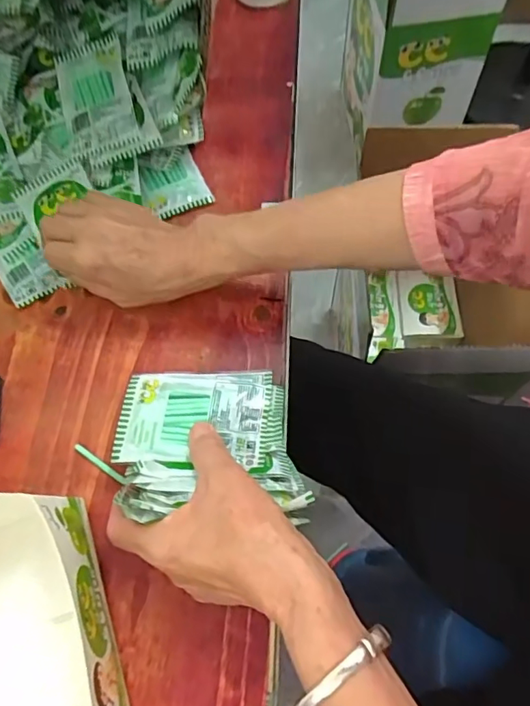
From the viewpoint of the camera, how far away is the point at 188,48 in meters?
0.45

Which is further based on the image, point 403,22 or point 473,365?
point 403,22

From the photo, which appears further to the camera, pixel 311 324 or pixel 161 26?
pixel 311 324

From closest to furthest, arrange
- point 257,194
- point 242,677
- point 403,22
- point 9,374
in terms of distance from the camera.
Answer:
point 242,677 → point 9,374 → point 257,194 → point 403,22

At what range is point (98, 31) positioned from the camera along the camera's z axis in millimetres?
486

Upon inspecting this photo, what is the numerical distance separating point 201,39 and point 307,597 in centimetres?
42.5

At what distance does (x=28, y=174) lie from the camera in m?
0.48

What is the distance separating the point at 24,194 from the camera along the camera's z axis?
18.69 inches

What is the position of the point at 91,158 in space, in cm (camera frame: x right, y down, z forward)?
(-15.5, -17.4, 47.0)

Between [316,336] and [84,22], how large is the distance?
2.484ft

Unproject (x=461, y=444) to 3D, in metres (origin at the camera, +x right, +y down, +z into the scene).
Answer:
(0.169, 0.078, 0.451)

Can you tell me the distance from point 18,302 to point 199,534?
28.1cm

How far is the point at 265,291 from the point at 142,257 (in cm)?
11.3

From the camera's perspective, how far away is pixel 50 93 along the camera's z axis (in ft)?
1.61

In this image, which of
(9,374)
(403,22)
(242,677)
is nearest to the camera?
(242,677)

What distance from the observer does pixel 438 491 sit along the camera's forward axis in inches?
16.81

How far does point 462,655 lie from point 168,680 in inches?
10.19

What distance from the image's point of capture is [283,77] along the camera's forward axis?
0.56 meters

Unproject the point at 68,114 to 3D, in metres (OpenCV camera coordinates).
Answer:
(-0.178, -0.216, 0.475)

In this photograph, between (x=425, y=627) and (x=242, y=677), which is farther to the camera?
(x=425, y=627)

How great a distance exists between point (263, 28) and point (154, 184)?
26.2 cm

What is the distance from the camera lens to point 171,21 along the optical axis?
0.45 metres

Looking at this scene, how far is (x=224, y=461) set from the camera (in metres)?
0.32
